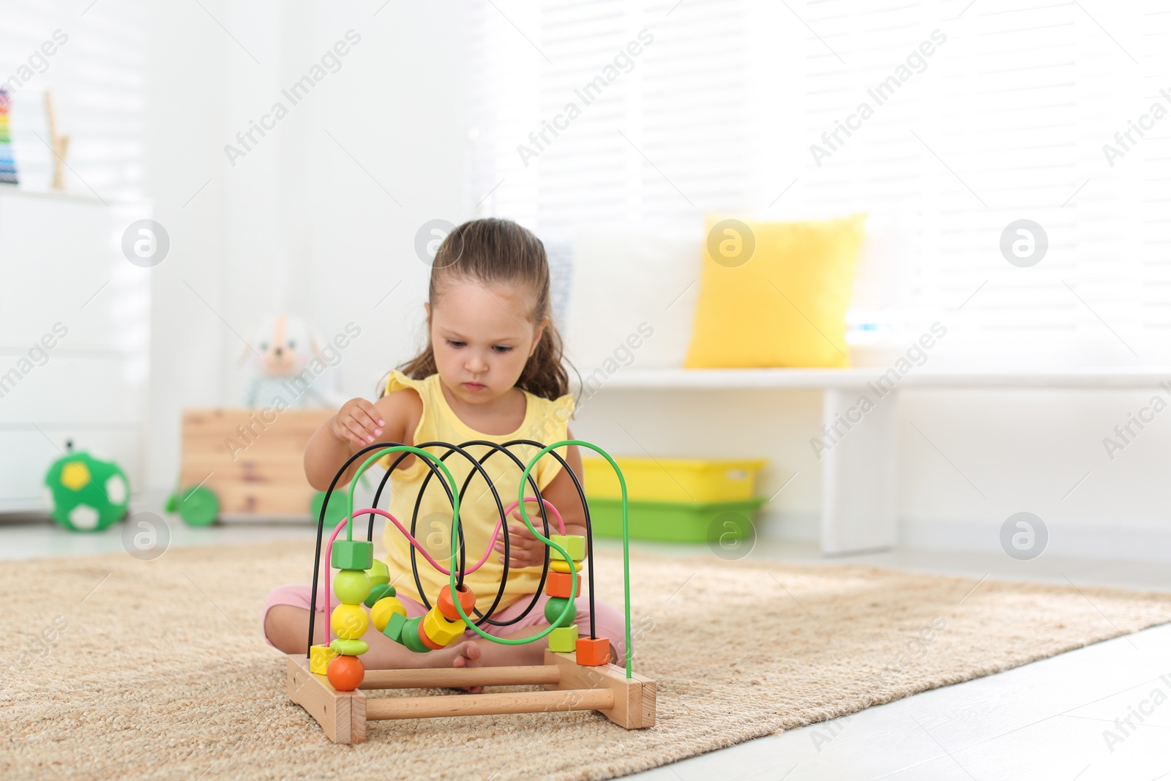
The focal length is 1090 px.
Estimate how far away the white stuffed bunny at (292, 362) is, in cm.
290.0
